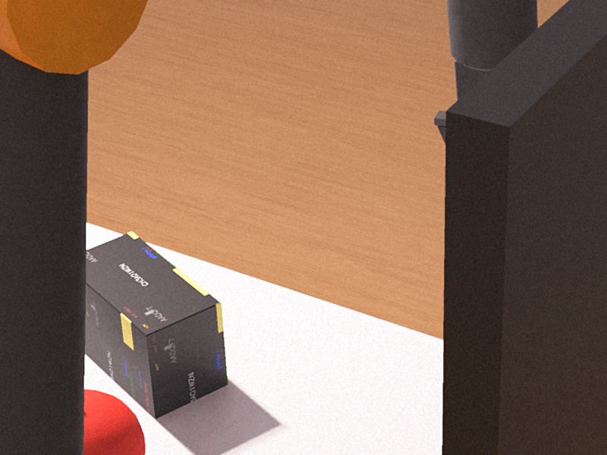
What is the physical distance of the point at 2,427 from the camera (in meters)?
0.78

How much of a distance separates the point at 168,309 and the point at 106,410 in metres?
0.11

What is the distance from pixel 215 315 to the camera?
3.746 feet

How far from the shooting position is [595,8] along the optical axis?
1.673 feet

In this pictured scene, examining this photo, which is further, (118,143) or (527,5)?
(118,143)

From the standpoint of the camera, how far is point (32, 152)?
71.6 cm

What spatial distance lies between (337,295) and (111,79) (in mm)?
912

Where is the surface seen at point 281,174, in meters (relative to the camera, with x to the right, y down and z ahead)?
(-0.040, -0.096, 2.949)

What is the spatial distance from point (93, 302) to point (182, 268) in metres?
0.16

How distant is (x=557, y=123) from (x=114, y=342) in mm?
724

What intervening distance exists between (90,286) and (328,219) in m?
1.66

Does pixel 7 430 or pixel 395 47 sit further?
pixel 395 47

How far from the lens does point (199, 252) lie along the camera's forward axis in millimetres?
2741

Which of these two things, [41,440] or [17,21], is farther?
[41,440]

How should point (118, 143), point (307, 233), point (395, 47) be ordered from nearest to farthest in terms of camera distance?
point (307, 233), point (118, 143), point (395, 47)

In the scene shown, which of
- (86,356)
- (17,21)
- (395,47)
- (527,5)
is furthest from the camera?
(395,47)

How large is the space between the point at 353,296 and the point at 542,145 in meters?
2.14

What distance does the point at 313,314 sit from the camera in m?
1.25

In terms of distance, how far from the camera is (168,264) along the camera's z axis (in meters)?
1.18

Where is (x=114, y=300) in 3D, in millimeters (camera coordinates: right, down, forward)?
(-135, 52, 1147)

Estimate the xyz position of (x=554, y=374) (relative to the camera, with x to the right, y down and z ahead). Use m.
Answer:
(0.084, 0.049, 0.539)

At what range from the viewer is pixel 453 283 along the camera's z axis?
0.49 metres

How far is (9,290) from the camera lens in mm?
744
